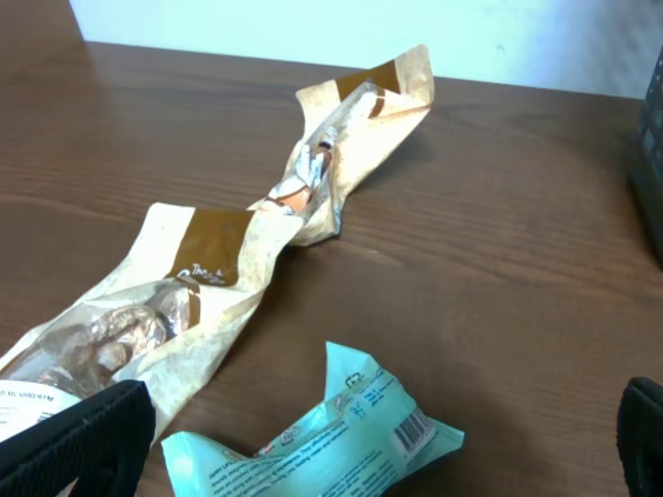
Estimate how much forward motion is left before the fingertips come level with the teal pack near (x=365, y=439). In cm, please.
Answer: About 6.4 centimeters along the axis.
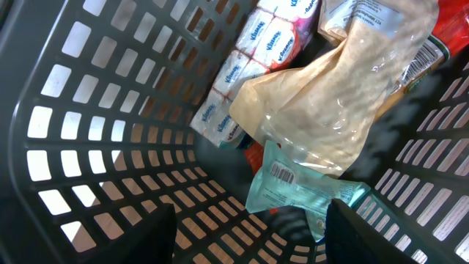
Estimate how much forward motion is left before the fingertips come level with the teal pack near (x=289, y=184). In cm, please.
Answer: About 10.5 centimeters along the axis.
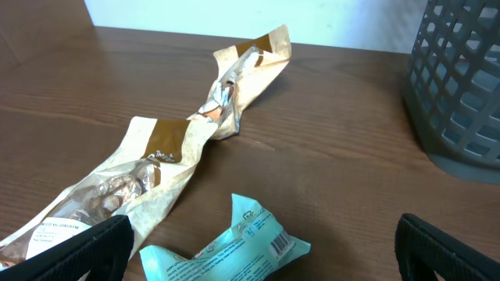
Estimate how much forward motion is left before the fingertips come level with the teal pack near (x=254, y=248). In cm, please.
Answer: About 6.4 centimeters along the axis.
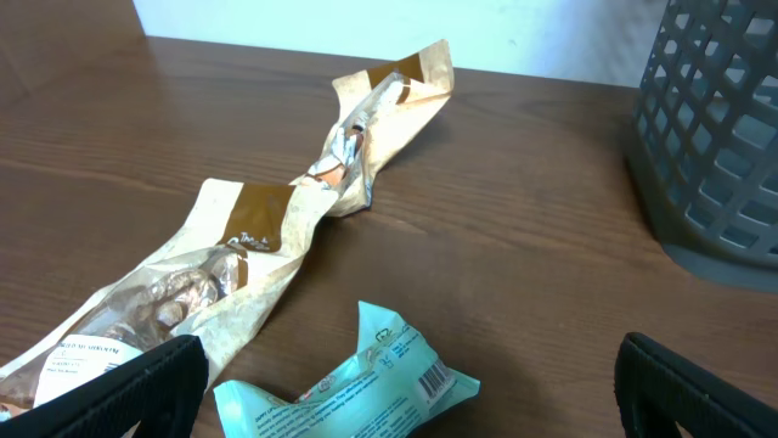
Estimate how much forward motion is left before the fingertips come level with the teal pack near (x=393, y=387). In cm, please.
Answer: About 6.4 centimeters along the axis.
